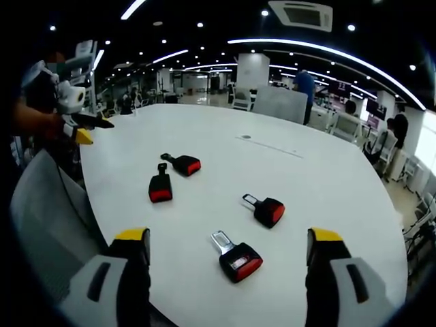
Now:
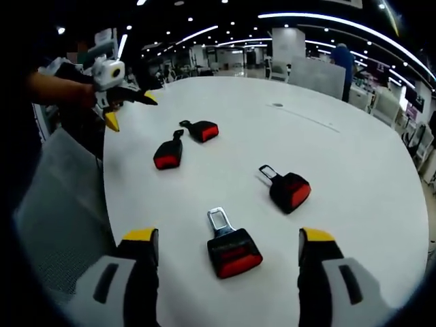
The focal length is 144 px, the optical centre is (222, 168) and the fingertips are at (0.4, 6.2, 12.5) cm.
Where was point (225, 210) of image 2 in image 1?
[224, 231]
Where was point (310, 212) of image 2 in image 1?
[288, 225]
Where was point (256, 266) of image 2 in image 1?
[258, 268]
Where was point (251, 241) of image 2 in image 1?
[252, 250]
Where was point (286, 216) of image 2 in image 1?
[269, 230]
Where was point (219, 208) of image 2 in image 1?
[220, 231]
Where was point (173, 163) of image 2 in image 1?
[167, 197]
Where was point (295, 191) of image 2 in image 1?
[274, 211]
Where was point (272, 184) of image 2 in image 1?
[255, 209]
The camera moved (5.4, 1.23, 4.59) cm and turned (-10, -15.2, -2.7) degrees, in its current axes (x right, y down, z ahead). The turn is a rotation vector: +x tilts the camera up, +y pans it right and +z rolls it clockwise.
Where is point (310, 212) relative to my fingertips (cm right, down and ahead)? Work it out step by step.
In image 1: (288, 225)
Lens distortion: too large to triangulate
Depth by eye ≈ 17.2 cm
Right of the camera ≈ 12.6 cm
Down from the camera ≈ 6.3 cm
From the fingertips = (right, down, depth) - fingertips = (12.6, 6.3, 17.2) - (0.4, 6.2, 12.5) = (12.2, 0.1, 4.7) cm
Between the fingers? no
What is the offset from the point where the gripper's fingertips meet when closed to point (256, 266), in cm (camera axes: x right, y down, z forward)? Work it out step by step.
In image 1: (258, 268)
Lens distortion: large, but it mostly cancels out here
Corrected for the turn = (258, 268) rotated by (10, 15.2, 2.7) degrees = (292, 244)
Shift in x = 292 - 256 = 36 px
Pixels from centre = 292 - 222 = 70 px
Depth = (focal length * move right - pixels from centre * move ahead) / shift = (144 * 5.4 - 70 * 4.59) / 36 = (777.6 - 321.3) / 36 = 456.3 / 36 = 12.7 cm
Right of the camera ≈ 3.6 cm
Down from the camera ≈ 10.7 cm
From the fingertips = (right, down, depth) - fingertips = (3.6, 10.7, 12.7) - (0.4, 6.2, 12.5) = (3.2, 4.5, 0.2) cm
Between the fingers? no
